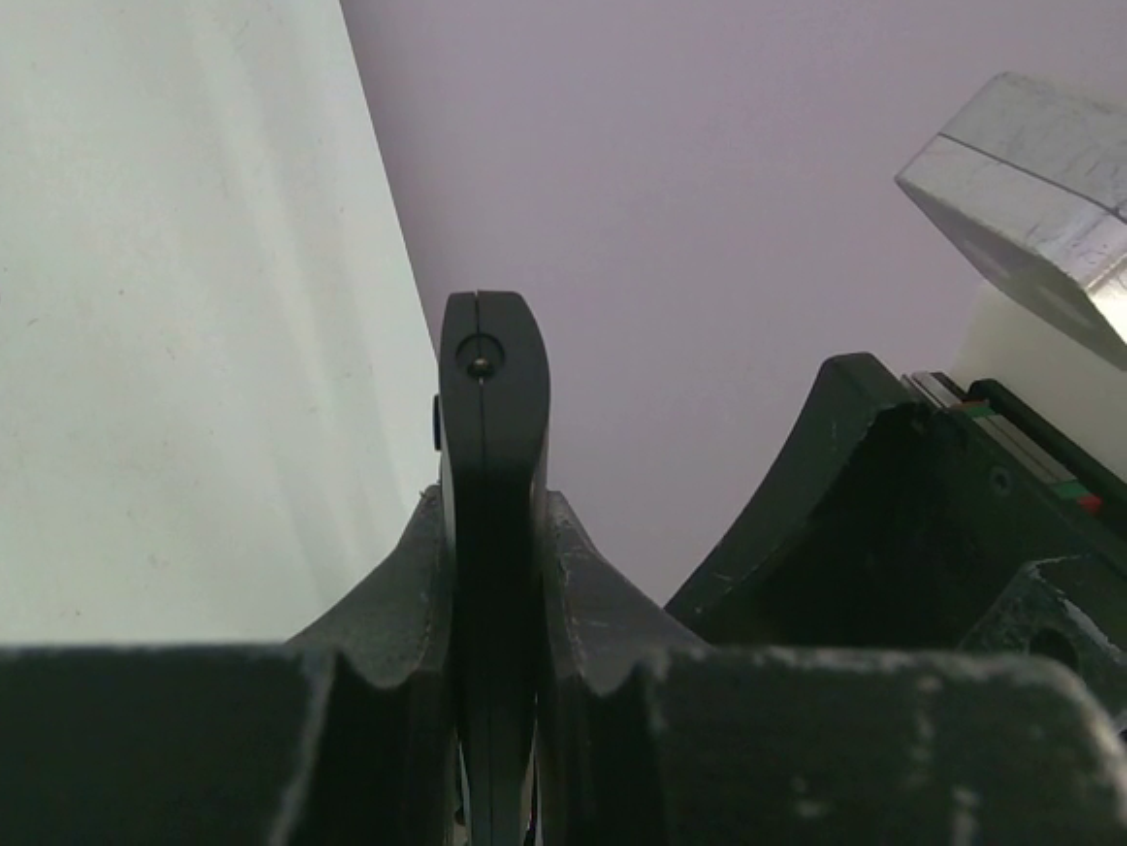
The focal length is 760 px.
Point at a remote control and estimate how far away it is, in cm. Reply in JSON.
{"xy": [491, 420], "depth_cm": 8.6}
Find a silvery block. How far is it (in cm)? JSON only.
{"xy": [1030, 208], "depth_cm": 10.5}
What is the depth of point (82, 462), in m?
0.247
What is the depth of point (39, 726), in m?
0.036
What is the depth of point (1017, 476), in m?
0.135
